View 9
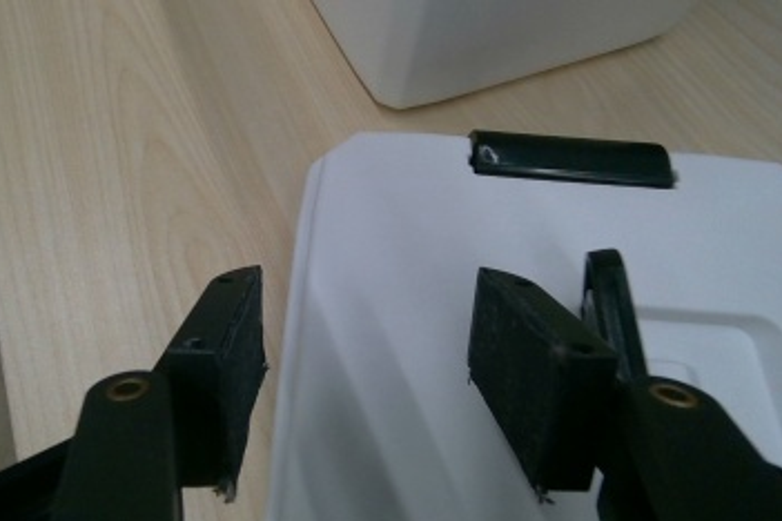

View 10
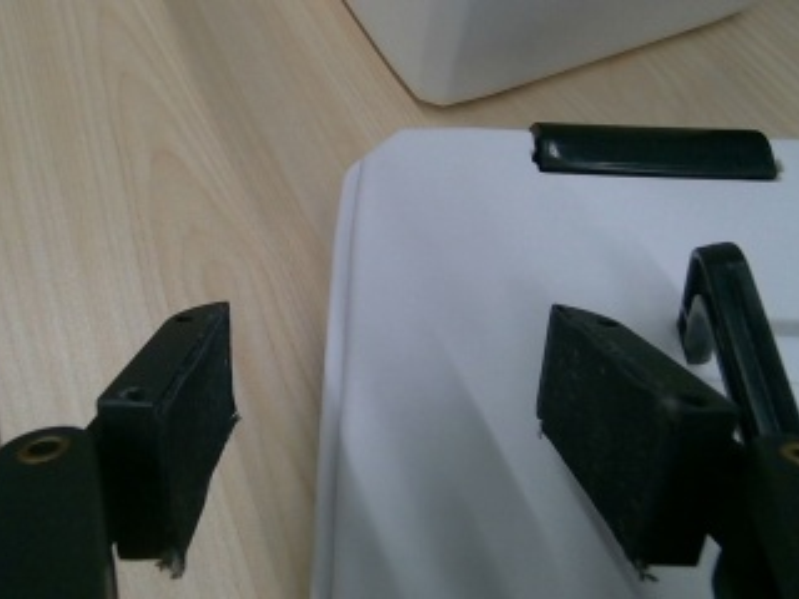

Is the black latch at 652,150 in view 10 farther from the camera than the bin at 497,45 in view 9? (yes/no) no
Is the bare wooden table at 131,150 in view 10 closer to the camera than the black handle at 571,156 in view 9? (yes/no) no
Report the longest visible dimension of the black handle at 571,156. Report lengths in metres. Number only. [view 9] 0.068
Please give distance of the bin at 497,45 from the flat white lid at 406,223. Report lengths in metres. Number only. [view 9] 0.091
